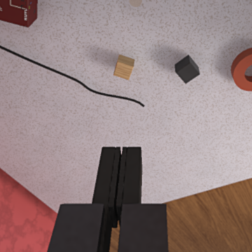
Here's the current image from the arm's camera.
Q: Please verify whether the lens is less than 300 mm from the point at (74,50).
A: No
Q: Depth of the block at (124,67) from the viewer (mm)?
A: About 418 mm
Q: For this image, determine the depth of the point at (251,141). In mm, please.
A: About 519 mm
Q: Which of the two, the point at (173,77) or the point at (111,246), is further from the camera?
A: The point at (111,246)
Q: How far back from the lens is the point at (74,30) (mm)?
A: About 414 mm
Q: Distance of the point at (136,74) from the lens (mm)?
A: About 451 mm
Q: The point at (189,41) — depth (mm)?
A: About 407 mm
